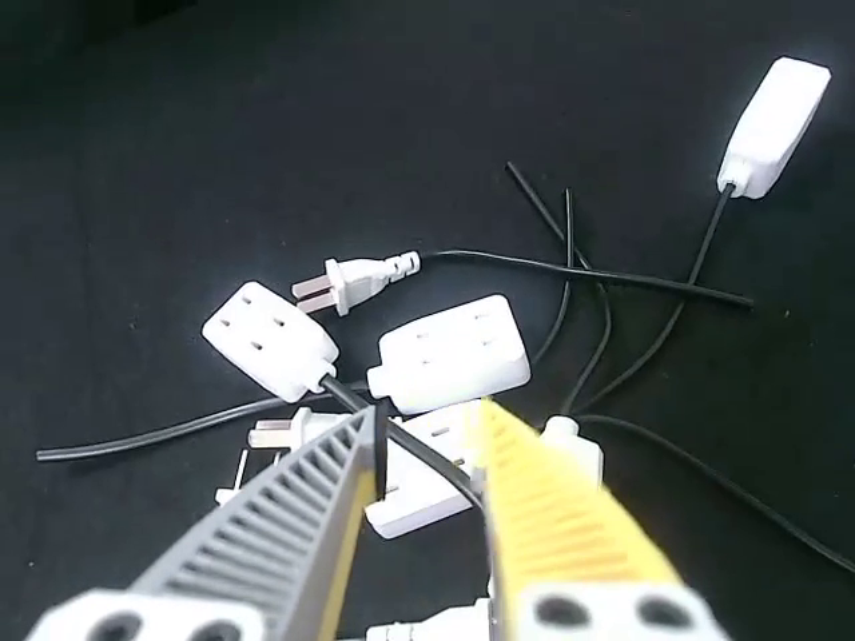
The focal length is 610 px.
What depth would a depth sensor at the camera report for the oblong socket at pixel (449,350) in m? 0.206 metres.
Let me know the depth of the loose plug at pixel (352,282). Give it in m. Roughly 0.230 metres from the viewpoint.
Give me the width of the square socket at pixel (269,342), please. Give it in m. My estimate is 0.030 metres.
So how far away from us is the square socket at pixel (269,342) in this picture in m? About 0.216 metres from the camera.
